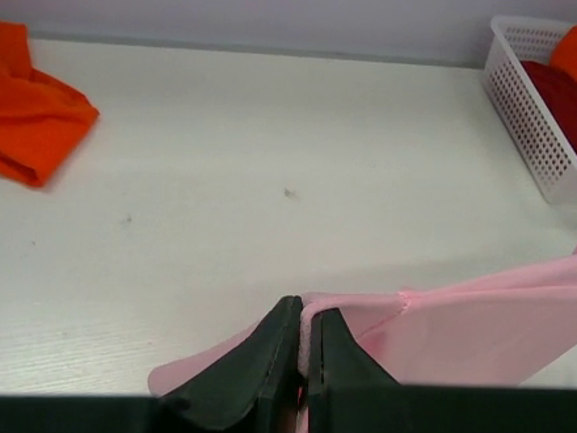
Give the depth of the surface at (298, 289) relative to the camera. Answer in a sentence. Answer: Along the camera's viewing axis, the surface at (298, 289) is 57.1 cm out.
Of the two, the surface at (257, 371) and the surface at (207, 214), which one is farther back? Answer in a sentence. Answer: Between the surface at (257, 371) and the surface at (207, 214), the one lying at greater depth is the surface at (207, 214).
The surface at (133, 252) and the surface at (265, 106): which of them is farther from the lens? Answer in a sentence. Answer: Between the surface at (133, 252) and the surface at (265, 106), the greater distance from the camera belongs to the surface at (265, 106).
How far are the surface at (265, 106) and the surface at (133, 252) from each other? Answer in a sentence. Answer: The actual distance between the surface at (265, 106) and the surface at (133, 252) is close to 28.7 cm.
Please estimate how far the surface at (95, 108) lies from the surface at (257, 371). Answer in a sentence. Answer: The distance from the surface at (95, 108) to the surface at (257, 371) is 60.8 cm.
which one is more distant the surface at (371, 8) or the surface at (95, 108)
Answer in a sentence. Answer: Comparing the surface at (95, 108) and the surface at (371, 8), the more distant object is the surface at (371, 8).
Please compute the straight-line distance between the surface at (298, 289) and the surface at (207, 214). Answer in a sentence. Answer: The surface at (298, 289) and the surface at (207, 214) sit about 13.5 cm from each other.
